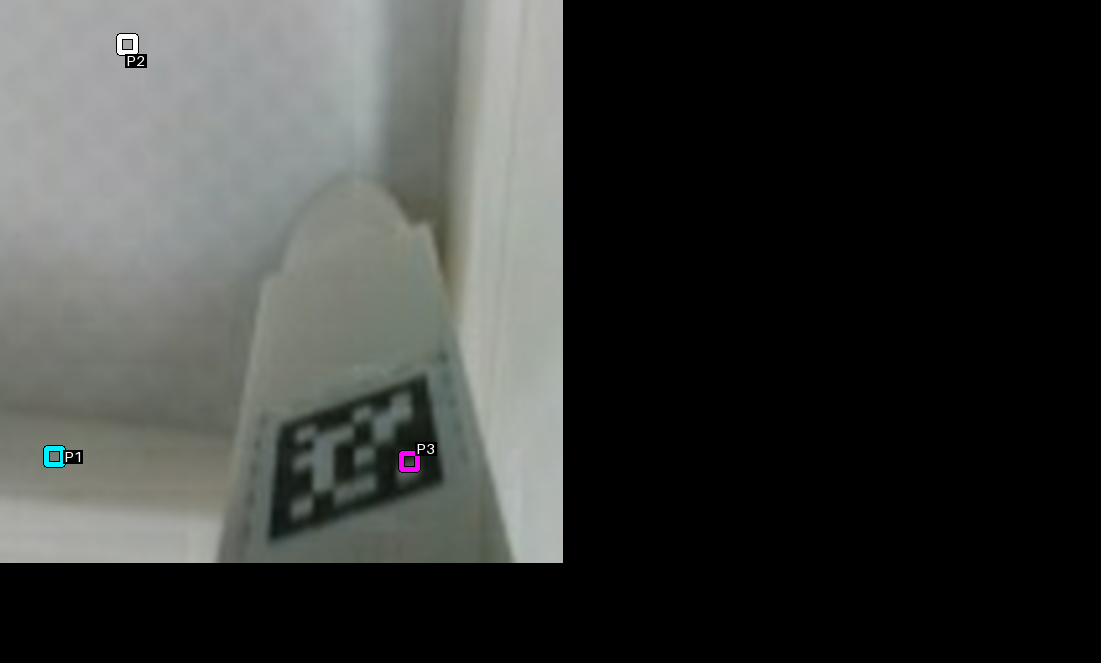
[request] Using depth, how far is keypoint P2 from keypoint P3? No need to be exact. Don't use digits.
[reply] one hundred two millimetres
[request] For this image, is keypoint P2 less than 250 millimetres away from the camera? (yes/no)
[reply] yes
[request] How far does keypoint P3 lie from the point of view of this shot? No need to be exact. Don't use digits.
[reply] ninety-four millimetres
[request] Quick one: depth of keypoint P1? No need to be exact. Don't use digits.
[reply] one hundred seventy-six millimetres
